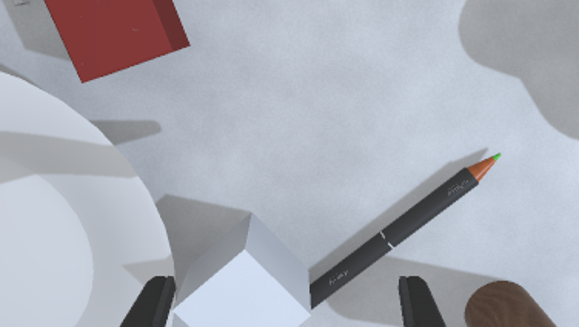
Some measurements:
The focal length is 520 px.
- How far are the block at pixel (245,293) and the point at (394,175) from each other?
(1) 0.8 in (2) 1.5 in (3) 3.1 in (4) 6.1 in
- (3) 3.1 in
- How far are the point at (16,59) and the pen at pixel (396,232) from each other?
(1) 2.0 in (2) 3.0 in (3) 4.4 in (4) 6.5 in
- (4) 6.5 in
- How far are the point at (305,90) and the point at (458,309) from each other?
(1) 40.9 in (2) 20.0 in (3) 4.8 in (4) 9.8 in
- (3) 4.8 in
